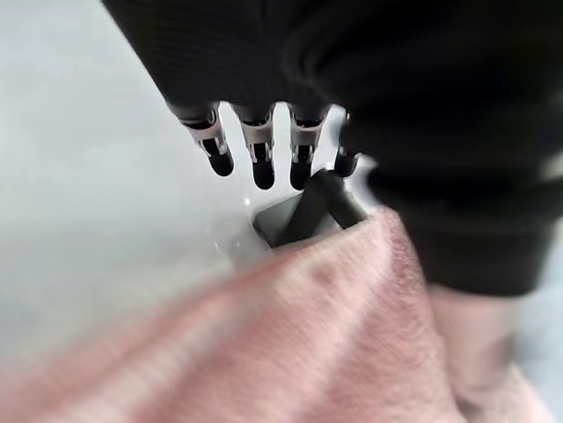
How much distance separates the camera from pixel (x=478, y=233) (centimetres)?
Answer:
approx. 6.7 centimetres
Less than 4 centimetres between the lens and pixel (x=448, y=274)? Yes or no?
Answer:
no
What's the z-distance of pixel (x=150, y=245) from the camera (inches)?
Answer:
approx. 8.2 inches
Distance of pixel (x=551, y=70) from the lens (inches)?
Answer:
approx. 1.6 inches
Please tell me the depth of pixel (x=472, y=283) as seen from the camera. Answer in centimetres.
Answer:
approx. 8.3 centimetres
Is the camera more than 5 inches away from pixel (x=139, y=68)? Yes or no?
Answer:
yes
